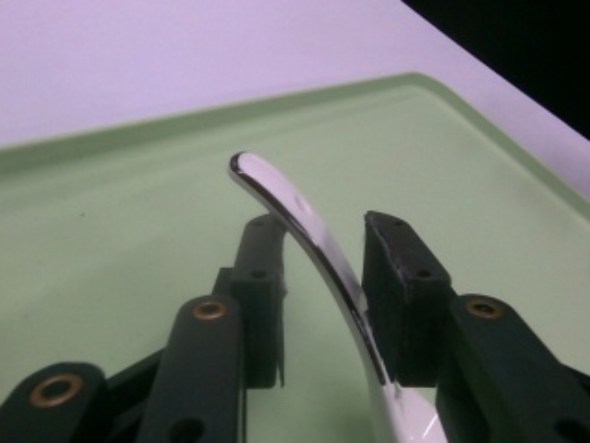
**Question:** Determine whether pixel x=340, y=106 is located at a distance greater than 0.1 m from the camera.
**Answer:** yes

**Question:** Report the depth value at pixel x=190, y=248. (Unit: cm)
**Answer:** 14.8 cm

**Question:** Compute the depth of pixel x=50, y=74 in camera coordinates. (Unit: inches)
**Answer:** 7.0 in

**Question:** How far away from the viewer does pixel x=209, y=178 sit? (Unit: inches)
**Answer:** 6.9 in

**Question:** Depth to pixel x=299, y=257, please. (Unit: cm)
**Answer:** 16.7 cm

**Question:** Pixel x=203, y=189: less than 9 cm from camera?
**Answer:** no

